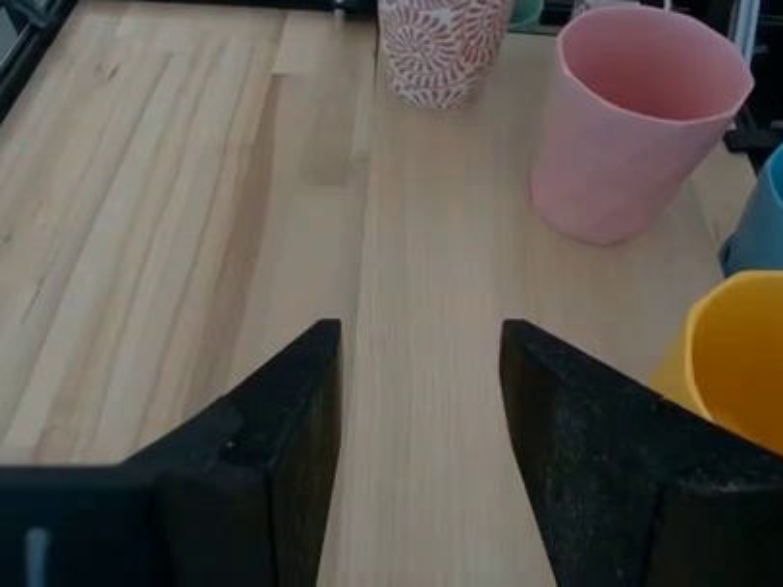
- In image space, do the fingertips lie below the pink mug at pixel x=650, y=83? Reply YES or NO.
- YES.
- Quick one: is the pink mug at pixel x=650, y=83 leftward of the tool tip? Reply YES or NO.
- NO
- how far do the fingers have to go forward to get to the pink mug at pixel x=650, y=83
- Approximately 0.244 m.
